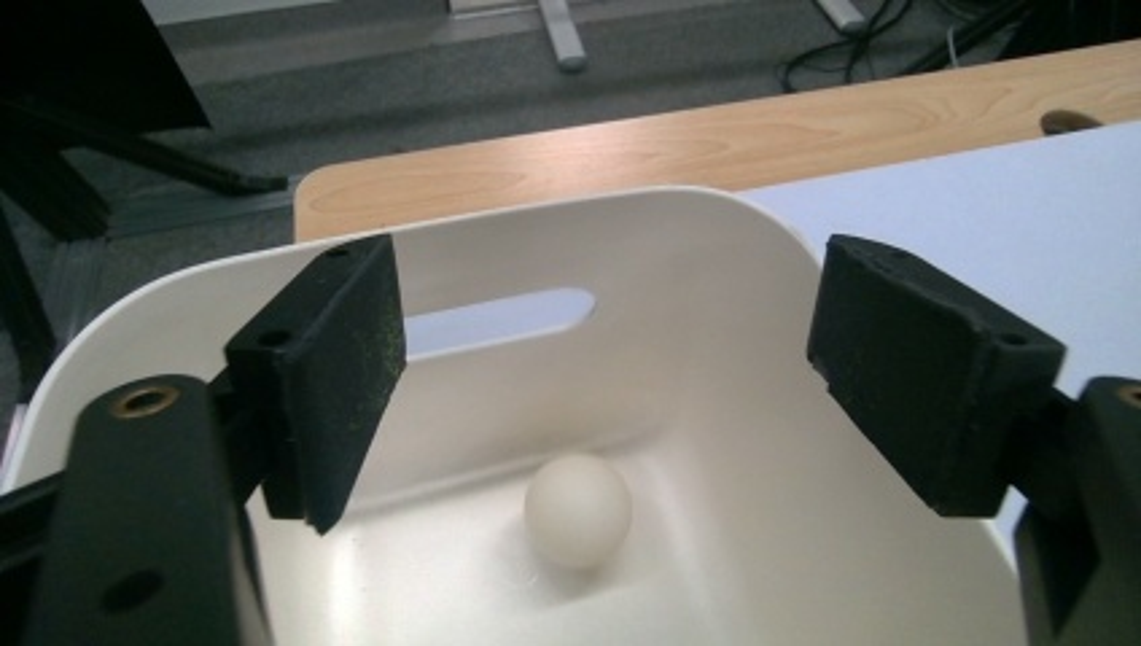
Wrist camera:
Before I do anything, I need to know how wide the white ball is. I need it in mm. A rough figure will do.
Probably around 43 mm.
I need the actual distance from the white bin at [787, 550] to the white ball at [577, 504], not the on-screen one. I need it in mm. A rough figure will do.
Around 79 mm.
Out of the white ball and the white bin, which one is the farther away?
The white ball is the farther one.
